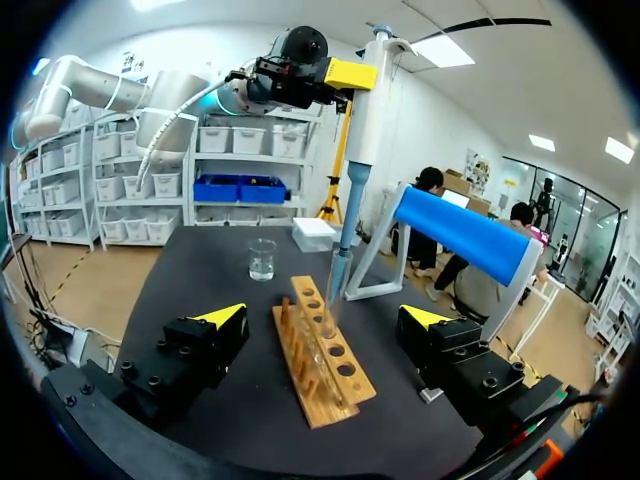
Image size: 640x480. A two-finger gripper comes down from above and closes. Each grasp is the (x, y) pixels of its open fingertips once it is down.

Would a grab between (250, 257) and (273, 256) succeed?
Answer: No

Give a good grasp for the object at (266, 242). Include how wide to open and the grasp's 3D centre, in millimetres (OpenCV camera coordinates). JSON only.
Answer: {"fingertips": [[243, 255], [279, 257]], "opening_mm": 85, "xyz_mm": [-145, 53, 473]}

